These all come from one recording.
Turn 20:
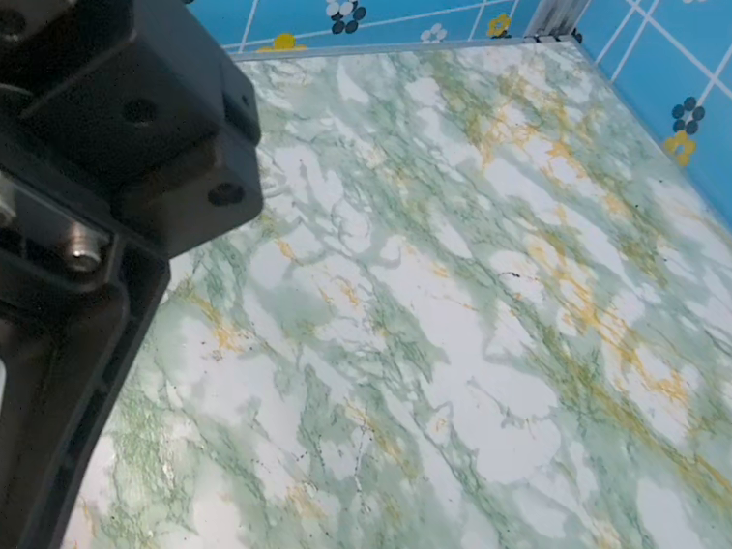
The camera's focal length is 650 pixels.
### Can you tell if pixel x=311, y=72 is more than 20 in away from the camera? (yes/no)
Yes

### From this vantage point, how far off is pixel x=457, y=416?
25.0 in

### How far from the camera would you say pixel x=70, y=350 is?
5.4 in

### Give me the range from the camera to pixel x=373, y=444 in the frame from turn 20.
23.2 in

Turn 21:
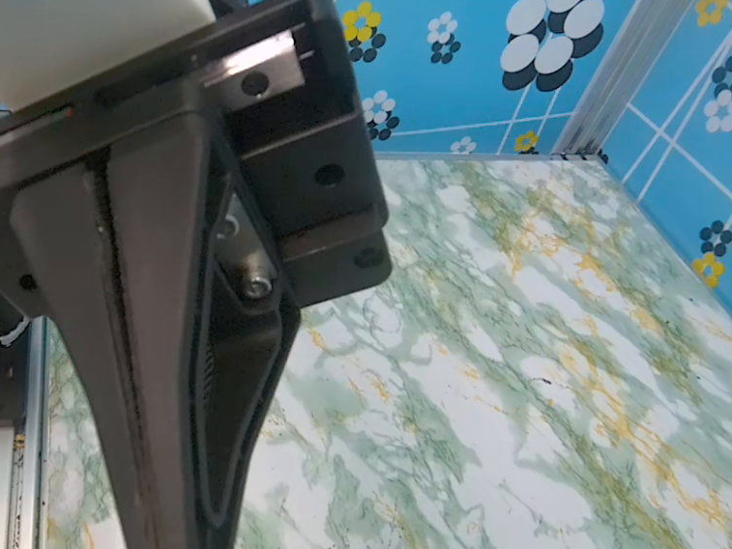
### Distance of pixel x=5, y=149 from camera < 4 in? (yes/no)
No

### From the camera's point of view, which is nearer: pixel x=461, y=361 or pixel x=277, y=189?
Pixel x=277, y=189

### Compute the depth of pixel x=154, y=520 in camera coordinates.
4.0 in

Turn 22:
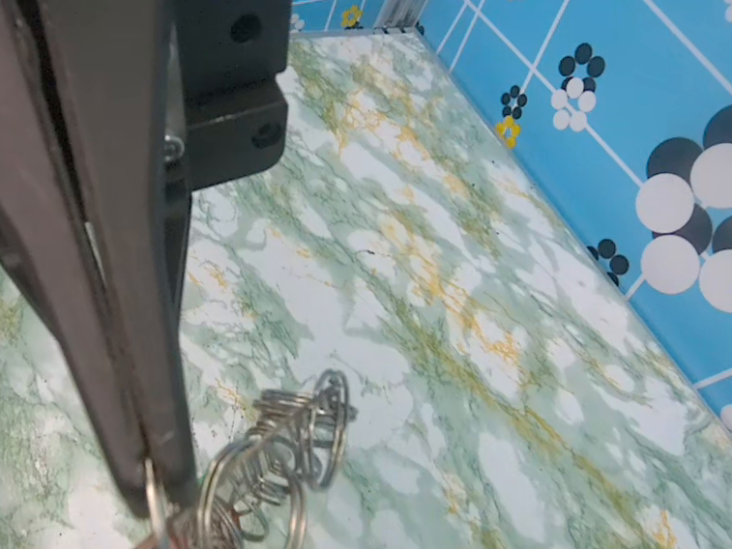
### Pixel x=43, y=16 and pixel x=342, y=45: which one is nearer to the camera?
Pixel x=43, y=16

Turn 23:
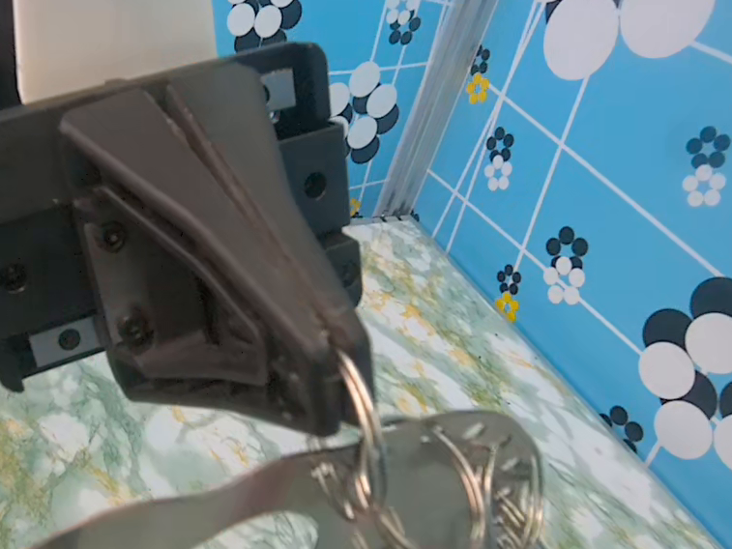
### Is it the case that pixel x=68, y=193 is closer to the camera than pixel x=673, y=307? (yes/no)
Yes

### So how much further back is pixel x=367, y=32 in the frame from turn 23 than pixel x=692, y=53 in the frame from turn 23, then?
5.1 in

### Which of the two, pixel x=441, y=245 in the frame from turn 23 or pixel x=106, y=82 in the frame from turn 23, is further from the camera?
Pixel x=441, y=245 in the frame from turn 23

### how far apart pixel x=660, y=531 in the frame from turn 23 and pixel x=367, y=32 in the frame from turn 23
24.2 in

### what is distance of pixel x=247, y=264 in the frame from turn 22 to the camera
23.2 in

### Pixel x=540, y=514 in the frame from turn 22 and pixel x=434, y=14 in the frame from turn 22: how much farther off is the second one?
15.9 in

